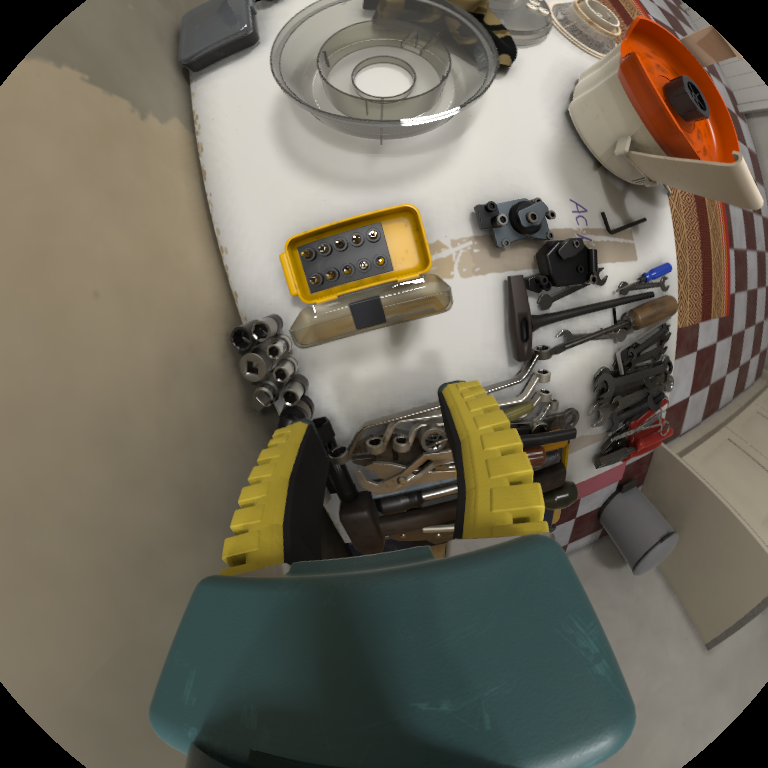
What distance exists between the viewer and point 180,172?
0.185 metres

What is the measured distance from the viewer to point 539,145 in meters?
0.213

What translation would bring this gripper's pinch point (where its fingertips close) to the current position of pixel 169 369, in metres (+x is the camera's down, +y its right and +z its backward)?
(-0.033, -0.152, -0.032)

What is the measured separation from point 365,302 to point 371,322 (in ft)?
0.049

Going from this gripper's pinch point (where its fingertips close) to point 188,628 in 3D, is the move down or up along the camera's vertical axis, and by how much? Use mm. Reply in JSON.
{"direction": "down", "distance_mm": 25}

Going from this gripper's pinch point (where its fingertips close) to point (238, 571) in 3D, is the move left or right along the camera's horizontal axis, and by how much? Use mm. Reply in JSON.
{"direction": "left", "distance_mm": 36}

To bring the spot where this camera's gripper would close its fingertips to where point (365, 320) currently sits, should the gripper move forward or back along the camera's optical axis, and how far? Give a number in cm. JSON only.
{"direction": "forward", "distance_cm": 5.9}

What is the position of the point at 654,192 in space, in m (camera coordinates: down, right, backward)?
(-0.264, 0.372, -0.214)

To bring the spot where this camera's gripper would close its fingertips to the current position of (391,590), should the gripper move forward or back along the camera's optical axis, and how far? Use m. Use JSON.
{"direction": "back", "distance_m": 0.099}

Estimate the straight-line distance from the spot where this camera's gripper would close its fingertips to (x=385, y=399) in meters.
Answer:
0.186

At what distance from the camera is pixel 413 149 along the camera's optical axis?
223 millimetres

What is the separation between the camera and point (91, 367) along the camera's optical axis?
10.2 cm

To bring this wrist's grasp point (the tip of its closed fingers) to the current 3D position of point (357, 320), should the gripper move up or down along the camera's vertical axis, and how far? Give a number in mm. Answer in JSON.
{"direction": "up", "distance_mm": 66}

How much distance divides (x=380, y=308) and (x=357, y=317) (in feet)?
0.055

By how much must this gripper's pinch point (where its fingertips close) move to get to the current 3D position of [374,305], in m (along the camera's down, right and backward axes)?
(-0.076, -0.005, -0.054)

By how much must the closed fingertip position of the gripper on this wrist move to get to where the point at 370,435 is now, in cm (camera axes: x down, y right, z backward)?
(3.7, -1.4, -19.8)

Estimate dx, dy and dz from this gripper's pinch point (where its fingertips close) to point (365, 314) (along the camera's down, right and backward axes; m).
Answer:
(-0.070, -0.011, -0.057)

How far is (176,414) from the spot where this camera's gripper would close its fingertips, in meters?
0.148

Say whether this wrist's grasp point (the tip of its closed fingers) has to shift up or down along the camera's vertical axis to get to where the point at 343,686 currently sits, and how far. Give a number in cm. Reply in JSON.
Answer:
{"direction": "down", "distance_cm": 1.9}
